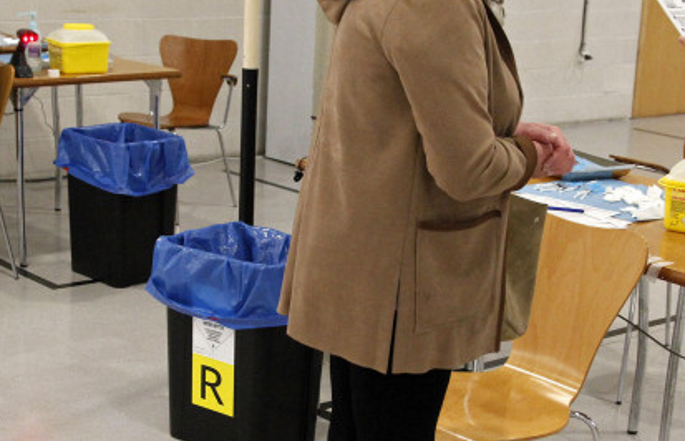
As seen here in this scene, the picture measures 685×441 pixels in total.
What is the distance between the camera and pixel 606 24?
29.2 ft

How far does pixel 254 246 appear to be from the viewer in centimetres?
346

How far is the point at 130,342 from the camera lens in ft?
13.6

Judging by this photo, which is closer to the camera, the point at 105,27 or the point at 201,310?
the point at 201,310

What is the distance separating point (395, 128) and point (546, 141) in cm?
31

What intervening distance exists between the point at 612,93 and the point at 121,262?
5363 millimetres

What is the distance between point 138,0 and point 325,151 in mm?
4860

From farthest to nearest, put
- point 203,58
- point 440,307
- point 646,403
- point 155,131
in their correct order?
point 203,58
point 155,131
point 646,403
point 440,307

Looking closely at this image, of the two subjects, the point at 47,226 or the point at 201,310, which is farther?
the point at 47,226

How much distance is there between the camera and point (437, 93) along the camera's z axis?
1820mm

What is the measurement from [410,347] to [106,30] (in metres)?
4.94

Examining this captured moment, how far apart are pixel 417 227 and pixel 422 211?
0.03 m

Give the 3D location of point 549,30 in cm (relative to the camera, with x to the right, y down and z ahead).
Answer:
(143, -131, 856)

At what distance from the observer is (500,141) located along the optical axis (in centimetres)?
191

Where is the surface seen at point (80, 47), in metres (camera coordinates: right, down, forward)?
(-1.11, -0.73, 5.22)

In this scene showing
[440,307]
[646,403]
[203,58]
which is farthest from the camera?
[203,58]

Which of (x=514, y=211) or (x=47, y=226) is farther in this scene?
(x=47, y=226)

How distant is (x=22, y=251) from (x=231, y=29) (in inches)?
96.5

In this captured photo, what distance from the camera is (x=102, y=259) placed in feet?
15.5

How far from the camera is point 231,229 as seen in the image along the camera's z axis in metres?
3.45

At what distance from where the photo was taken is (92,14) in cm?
643

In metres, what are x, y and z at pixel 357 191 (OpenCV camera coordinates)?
(0.02, -0.05, 1.91)

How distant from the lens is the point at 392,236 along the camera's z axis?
1.91m
